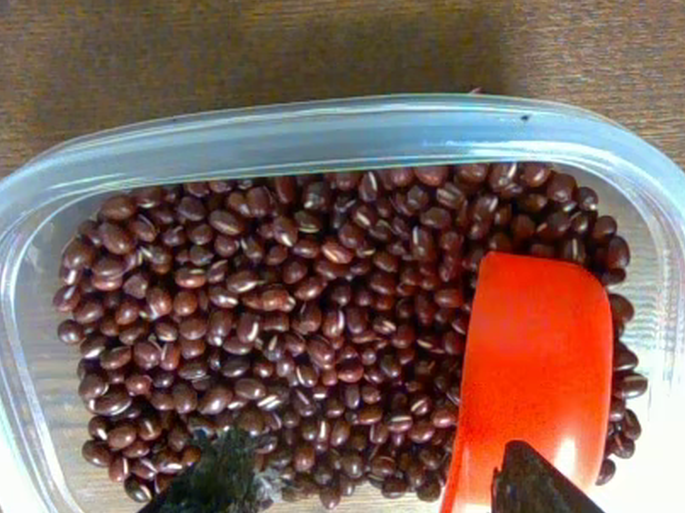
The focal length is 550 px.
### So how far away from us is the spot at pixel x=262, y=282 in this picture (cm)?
About 13.8 cm

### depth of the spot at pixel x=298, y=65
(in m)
About 0.169 m

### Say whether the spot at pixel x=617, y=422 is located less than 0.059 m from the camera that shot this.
No

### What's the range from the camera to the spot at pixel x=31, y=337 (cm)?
About 12.8 cm

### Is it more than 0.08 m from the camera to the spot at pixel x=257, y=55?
Yes

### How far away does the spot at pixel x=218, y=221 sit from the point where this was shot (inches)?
About 5.3 in

